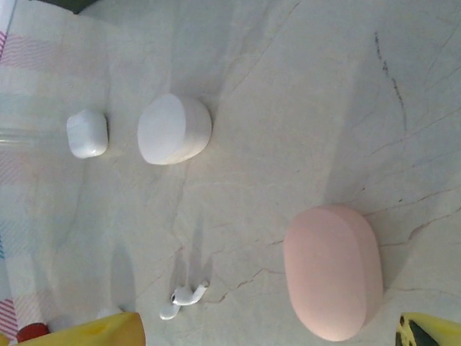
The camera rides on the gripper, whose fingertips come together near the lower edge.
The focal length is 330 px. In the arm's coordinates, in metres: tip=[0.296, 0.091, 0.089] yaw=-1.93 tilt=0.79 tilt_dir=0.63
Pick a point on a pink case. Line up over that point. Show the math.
Pink case: at (332, 271)
Where the gripper would land: (358, 283)
Gap right in the image ~ -0.012 m
Gap up in the image ~ 0.003 m
Image right, in the arm's axes = (cos(yaw), sin(yaw)) = (cos(-1.93), sin(-1.93)) = (-0.352, -0.936)
Image up, in the arm's axes = (-sin(yaw), cos(yaw)) = (0.936, -0.352)
Move = gap right * image right + gap up * image up = -0.012 * (-0.352, -0.936) + 0.003 * (0.936, -0.352) = (0.007, 0.010) m
Target = tip + move = (0.296, 0.091) + (0.007, 0.010) = (0.303, 0.101) m
Distance to move = sqrt(0.007**2 + 0.010**2) = 0.012 m
Lined up before moving (within 0.02 m)? 0.012 < 0.02, so yes
